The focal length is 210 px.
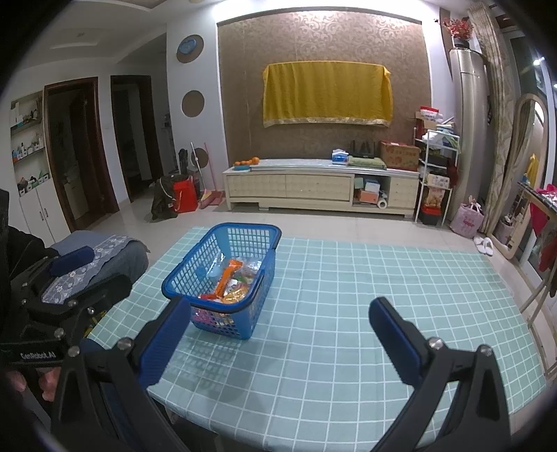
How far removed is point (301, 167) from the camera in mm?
1611

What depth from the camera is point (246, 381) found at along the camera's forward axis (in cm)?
28.9

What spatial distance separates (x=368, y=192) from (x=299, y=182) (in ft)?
1.883

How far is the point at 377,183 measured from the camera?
1.562 metres

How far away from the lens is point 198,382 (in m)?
0.283

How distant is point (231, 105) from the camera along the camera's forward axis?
1771 millimetres

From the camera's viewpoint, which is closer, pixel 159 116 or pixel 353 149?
pixel 353 149

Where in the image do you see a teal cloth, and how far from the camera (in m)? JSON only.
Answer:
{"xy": [348, 296], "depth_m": 0.444}

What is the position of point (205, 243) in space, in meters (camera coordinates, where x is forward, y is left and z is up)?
(0.472, 0.167, -0.015)

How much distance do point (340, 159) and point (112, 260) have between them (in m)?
1.633

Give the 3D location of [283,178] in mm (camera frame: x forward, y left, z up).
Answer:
(1694, -36, 468)

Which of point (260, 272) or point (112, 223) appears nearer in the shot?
point (260, 272)

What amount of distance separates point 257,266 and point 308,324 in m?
0.163

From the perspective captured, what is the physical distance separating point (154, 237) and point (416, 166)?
7.503 feet

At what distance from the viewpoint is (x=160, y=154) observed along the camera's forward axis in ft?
9.694

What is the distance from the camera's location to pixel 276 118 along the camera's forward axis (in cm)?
169.0

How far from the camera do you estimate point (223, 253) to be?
1.739ft

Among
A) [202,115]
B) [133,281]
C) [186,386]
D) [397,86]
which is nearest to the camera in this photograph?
[186,386]
